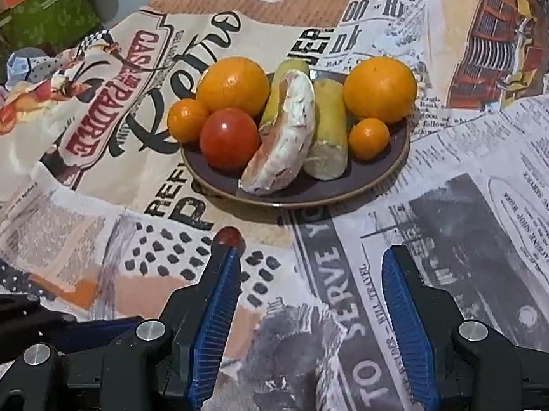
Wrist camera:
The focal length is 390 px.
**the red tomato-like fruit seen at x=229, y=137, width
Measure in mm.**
I'd put it at 45 millimetres.

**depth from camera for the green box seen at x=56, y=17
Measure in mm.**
1279 millimetres.

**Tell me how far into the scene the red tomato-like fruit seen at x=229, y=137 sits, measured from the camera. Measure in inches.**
Its depth is about 11.4 inches.

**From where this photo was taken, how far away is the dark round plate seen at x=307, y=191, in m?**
I'd estimate 0.289 metres.

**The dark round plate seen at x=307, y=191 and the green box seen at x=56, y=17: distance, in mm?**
It's about 1541 millimetres.

